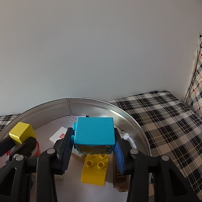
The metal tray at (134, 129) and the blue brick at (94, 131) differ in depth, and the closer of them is the blue brick.
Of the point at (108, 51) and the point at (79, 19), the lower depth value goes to the point at (79, 19).
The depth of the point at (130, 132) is 18.4 centimeters.
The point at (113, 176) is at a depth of 12.6 centimeters.
